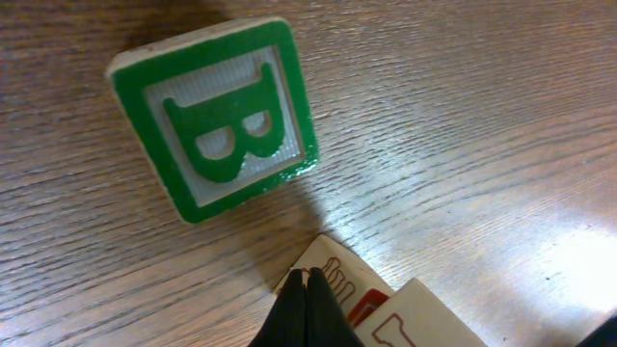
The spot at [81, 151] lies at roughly 72 millimeters from the camera.
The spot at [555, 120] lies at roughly 162 millimeters from the camera.
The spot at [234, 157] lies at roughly 56 millimeters from the camera.
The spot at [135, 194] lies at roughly 81 millimeters from the camera.
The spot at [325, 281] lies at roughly 83 millimeters from the camera.
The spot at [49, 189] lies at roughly 72 millimeters from the camera.
